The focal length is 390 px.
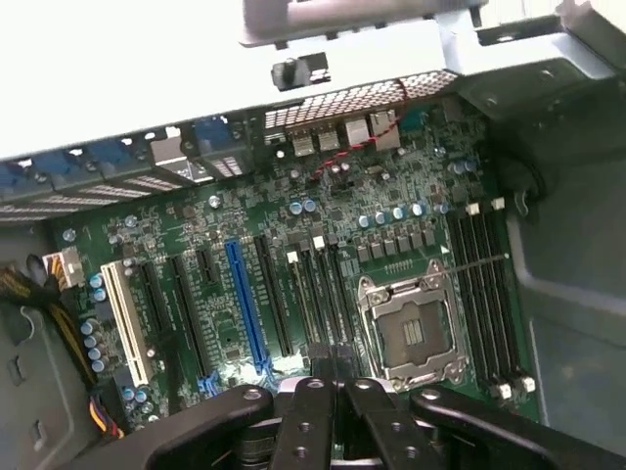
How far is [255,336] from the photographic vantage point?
0.278 metres

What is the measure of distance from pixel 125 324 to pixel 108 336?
2.5 cm

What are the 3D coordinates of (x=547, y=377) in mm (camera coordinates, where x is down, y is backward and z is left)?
(109, -302, -186)

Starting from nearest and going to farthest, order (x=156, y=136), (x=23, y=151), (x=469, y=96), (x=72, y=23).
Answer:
(x=23, y=151) → (x=156, y=136) → (x=469, y=96) → (x=72, y=23)

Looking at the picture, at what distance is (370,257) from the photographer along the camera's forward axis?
29.2cm

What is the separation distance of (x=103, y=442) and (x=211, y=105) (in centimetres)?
20.8

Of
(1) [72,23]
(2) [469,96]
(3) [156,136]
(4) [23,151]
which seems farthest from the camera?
(1) [72,23]

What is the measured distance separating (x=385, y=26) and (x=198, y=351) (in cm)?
28.5

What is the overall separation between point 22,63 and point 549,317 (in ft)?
1.367

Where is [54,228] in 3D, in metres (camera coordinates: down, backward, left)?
(-0.008, -0.265, 0.179)

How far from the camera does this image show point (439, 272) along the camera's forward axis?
0.963ft

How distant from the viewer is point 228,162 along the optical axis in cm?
19.8

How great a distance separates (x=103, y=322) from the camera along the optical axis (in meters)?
0.272

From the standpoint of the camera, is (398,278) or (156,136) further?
(398,278)

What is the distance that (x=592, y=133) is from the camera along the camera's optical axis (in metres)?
0.211

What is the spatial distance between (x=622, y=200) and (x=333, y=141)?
0.563ft

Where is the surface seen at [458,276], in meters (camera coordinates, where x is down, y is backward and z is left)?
(0.029, -0.302, -0.115)

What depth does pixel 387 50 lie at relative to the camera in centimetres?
13.2

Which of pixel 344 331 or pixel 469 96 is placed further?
pixel 344 331

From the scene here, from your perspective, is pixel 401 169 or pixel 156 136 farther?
pixel 401 169

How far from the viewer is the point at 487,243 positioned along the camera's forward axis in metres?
0.300

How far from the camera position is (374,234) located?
292 millimetres

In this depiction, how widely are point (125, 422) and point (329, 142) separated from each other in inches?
9.65
